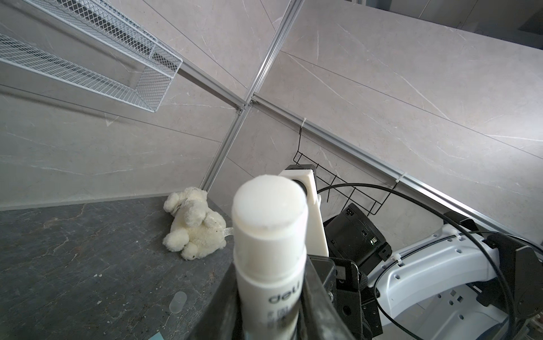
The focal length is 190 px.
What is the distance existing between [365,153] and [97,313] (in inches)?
29.23

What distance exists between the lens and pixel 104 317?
31.4 cm

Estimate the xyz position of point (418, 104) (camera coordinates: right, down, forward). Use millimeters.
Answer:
(479, -171, 616)

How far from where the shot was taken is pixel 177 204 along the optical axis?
1.883ft

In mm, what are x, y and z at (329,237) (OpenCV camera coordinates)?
(74, 89, 238)

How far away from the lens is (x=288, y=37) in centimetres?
81.9

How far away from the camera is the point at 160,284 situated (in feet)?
1.339

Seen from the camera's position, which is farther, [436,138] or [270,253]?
[436,138]

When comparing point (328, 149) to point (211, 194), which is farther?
point (211, 194)

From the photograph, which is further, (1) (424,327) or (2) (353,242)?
(1) (424,327)

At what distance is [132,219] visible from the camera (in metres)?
0.520

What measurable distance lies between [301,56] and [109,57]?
641 millimetres

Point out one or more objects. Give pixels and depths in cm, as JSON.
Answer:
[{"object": "small translucent cap", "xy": [177, 301], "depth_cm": 39.6}]

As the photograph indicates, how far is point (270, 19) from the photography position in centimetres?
75.5

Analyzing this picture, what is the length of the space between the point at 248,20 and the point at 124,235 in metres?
0.720

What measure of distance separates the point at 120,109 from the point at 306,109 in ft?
1.983

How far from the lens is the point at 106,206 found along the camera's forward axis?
20.12 inches

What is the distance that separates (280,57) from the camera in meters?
0.828
